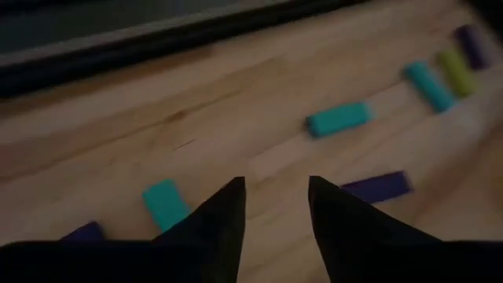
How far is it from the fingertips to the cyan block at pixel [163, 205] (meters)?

roughly 0.118 m

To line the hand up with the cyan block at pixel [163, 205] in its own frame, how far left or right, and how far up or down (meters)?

left 0.078 m, down 0.055 m

